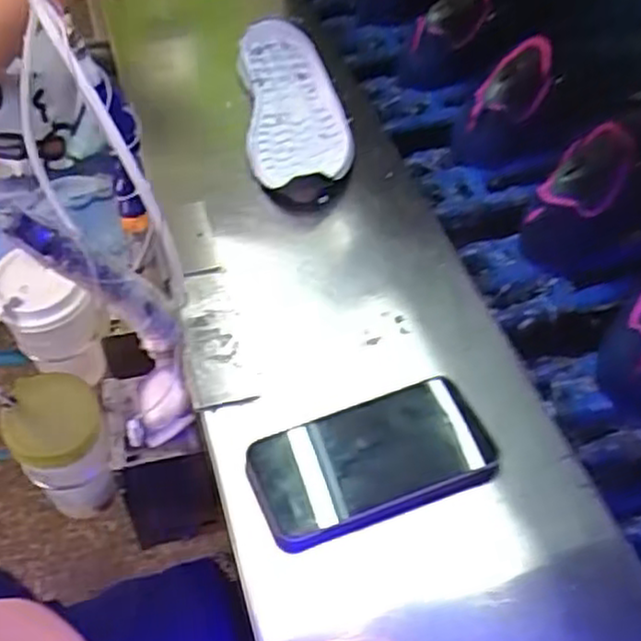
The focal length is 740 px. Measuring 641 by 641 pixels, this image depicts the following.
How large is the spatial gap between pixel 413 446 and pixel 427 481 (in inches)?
1.16

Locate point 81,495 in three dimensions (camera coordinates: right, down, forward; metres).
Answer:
(-0.204, 0.150, 0.610)

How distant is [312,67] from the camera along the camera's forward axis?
83.6 centimetres

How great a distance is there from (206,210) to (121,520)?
31.68 inches

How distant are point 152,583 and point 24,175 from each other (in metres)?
0.463

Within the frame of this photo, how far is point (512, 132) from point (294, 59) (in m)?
0.258

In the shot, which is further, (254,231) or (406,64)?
(406,64)

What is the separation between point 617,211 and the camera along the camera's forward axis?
774 mm

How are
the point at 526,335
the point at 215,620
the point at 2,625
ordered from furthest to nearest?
the point at 526,335 > the point at 215,620 > the point at 2,625

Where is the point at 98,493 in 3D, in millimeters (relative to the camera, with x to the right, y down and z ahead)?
(-190, 148, 612)

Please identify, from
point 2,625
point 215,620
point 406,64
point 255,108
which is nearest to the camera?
point 2,625

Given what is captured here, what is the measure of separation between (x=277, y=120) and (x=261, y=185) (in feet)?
0.311

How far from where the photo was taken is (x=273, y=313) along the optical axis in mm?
590

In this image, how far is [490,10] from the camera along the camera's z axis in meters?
0.853

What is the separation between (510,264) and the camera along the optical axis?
0.698 m

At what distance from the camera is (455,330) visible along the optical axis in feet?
1.971

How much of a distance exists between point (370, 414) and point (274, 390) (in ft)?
0.244

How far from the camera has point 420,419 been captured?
524 mm

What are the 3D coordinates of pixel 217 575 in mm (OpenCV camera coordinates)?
(-85, 212, 598)

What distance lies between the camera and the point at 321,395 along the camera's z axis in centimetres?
54.8

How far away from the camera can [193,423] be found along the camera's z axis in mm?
572

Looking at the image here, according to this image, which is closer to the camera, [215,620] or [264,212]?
[215,620]

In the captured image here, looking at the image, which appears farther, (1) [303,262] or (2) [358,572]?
(1) [303,262]
